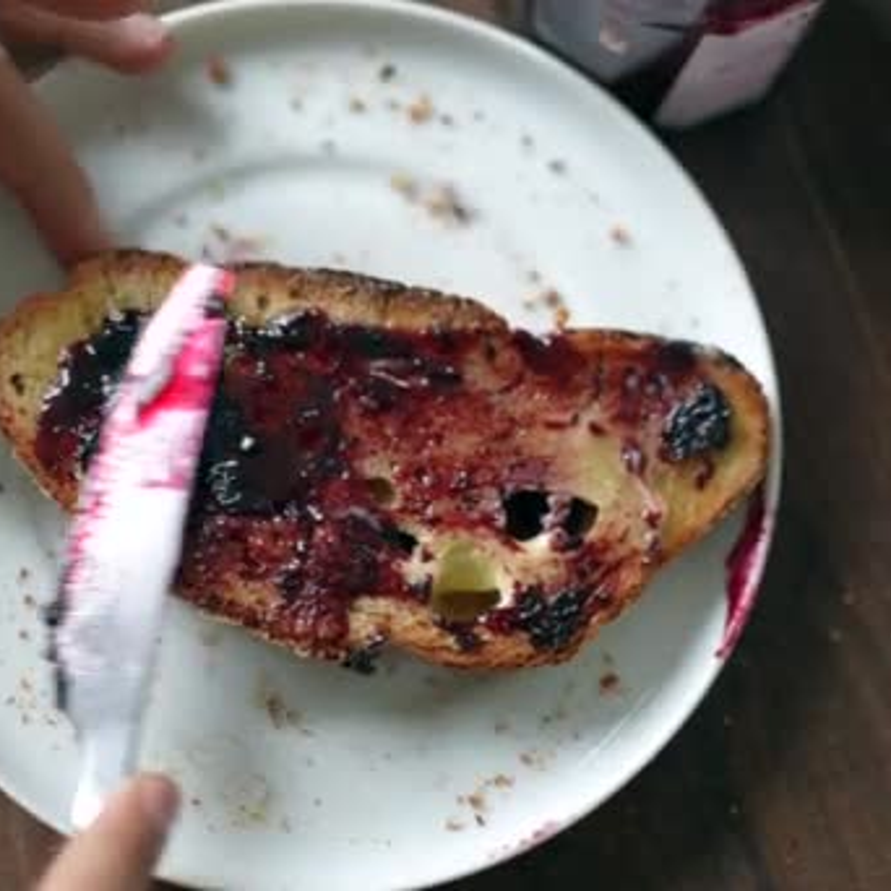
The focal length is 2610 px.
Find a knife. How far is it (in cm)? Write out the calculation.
Pixel: (136, 530)
Opposite edges: (74, 821), (199, 264)
Apparent size = √((199 - 74)² + (821 - 264)²) = 571 px
Real size ≈ 12.4 cm
Distance = focal length · real size / apparent size = 2610 · 12.4 / 571 = 56.7 cm
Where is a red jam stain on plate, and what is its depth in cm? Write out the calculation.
Pixel: (746, 571)
Opposite edges: (725, 657), (762, 496)
Apparent size = √((762 - 725)² + (657 - 496)²) = 165 px
Real size ≈ 3.8 cm
Distance = focal length · real size / apparent size = 2610 · 3.8 / 165 = 60.1 cm
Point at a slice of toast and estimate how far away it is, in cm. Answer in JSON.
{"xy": [399, 457], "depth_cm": 58.4}
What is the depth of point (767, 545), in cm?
59.8
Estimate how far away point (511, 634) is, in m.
0.578
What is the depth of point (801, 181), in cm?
62.9
